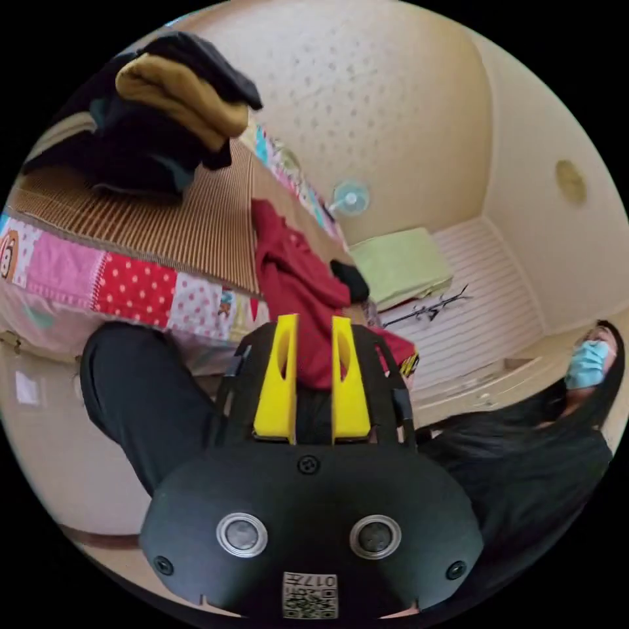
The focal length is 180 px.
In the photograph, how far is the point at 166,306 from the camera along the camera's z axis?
23.0 centimetres

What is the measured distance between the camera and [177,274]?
0.249m

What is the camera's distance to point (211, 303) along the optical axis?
0.992 ft

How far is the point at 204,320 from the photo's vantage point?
287 mm

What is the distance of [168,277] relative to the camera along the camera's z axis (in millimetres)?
231
